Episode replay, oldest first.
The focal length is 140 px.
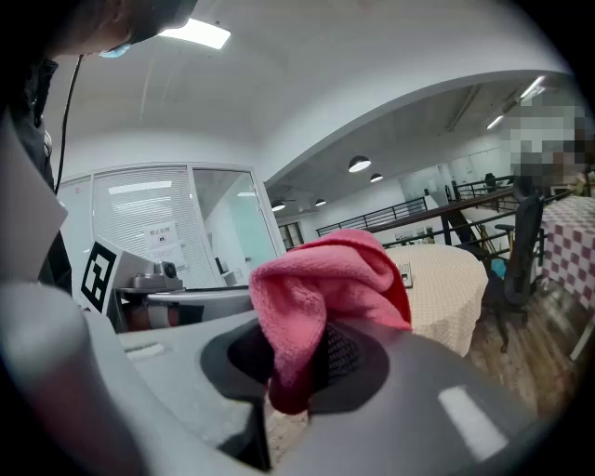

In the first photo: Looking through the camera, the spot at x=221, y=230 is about 1.9 m away.
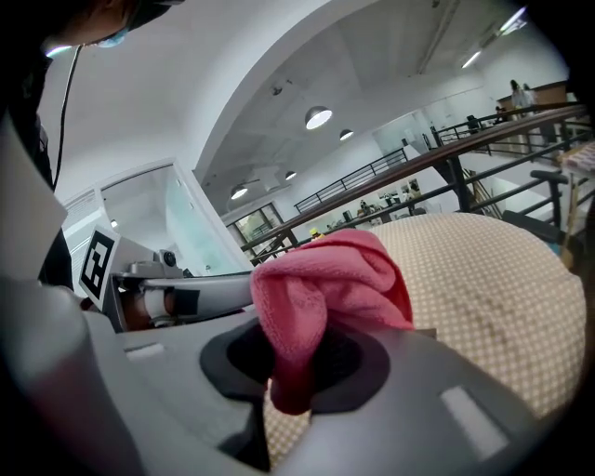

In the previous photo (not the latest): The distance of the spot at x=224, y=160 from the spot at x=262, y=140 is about 0.9 m.
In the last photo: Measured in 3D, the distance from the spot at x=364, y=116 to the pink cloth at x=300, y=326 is 6.9 m.
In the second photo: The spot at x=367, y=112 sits 4.1 m from the camera.
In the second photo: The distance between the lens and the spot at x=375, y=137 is 4.9 m.
